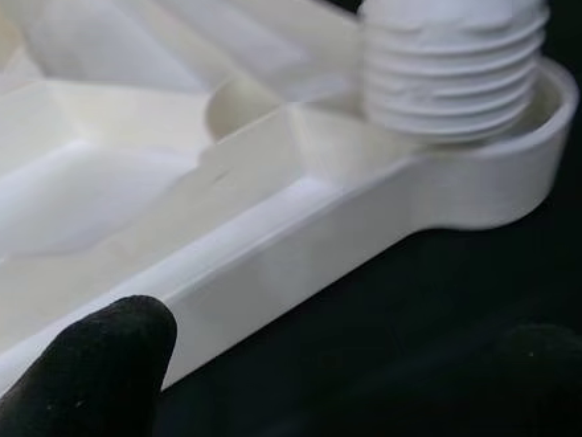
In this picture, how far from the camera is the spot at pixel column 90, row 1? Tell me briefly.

Along the camera's viewing axis, the spot at pixel column 90, row 1 is 377 millimetres out.

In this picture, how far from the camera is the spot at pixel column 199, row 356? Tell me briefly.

Along the camera's viewing axis, the spot at pixel column 199, row 356 is 175 millimetres out.

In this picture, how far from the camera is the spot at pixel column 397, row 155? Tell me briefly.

Along the camera's viewing axis, the spot at pixel column 397, row 155 is 177 millimetres out.

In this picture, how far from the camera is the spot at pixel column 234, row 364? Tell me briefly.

Along the camera's viewing axis, the spot at pixel column 234, row 364 is 176 millimetres out.

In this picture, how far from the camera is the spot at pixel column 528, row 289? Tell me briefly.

Along the camera's viewing axis, the spot at pixel column 528, row 289 is 170 millimetres out.

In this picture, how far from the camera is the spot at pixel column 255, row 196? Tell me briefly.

Along the camera's viewing axis, the spot at pixel column 255, row 196 is 214 millimetres out.

